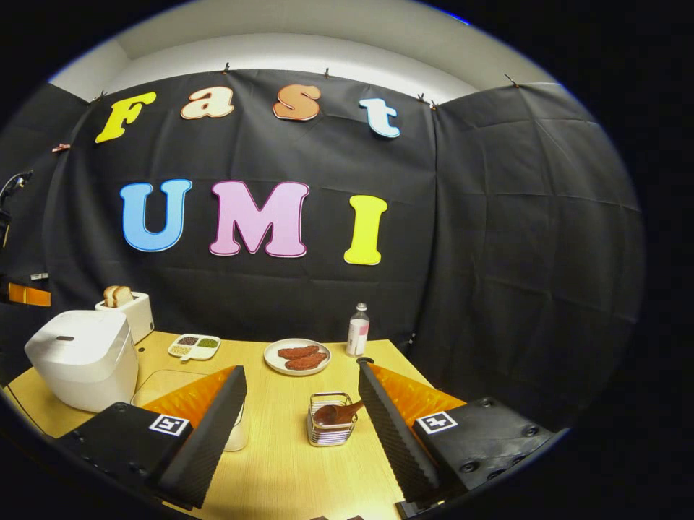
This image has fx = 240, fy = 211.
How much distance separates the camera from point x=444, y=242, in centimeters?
Somewhere near 103.7 cm.

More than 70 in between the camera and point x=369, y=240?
no

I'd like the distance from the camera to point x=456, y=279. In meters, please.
I'd estimate 0.960 m.

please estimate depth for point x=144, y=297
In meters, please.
About 0.578 m from the camera.

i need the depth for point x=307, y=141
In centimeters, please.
It's about 81.5 cm away.

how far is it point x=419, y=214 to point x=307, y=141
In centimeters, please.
Looks like 60.9 cm.

